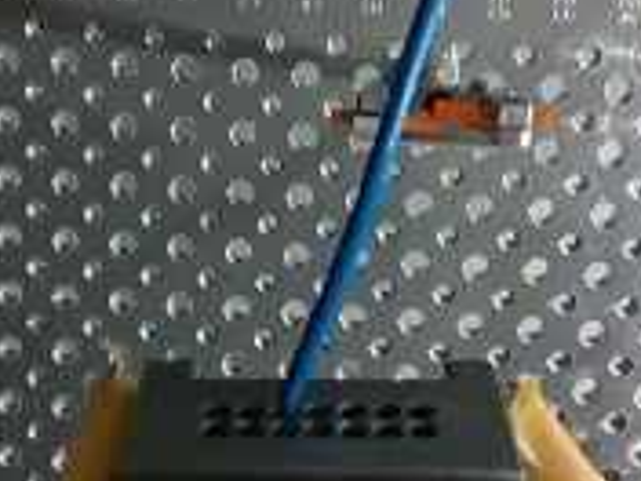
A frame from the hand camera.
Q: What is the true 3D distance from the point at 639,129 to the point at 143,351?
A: 18.1 centimeters
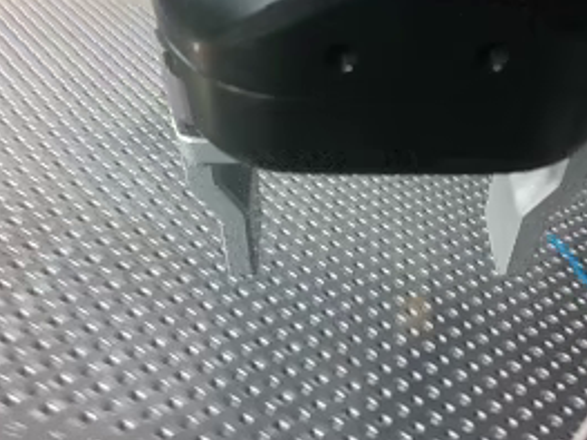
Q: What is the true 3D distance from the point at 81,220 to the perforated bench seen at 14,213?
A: 4.4 centimeters
